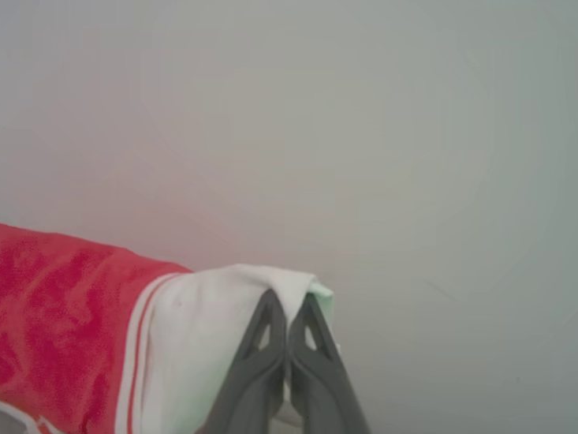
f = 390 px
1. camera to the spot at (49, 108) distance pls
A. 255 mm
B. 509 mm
A.
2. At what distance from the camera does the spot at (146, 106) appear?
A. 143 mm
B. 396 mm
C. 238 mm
C.
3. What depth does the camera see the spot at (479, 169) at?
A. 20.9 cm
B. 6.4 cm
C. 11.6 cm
A.
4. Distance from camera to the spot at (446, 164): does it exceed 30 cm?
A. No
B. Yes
A.
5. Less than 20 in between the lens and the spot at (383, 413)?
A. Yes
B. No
A.
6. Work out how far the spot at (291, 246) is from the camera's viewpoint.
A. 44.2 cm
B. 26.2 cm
B.
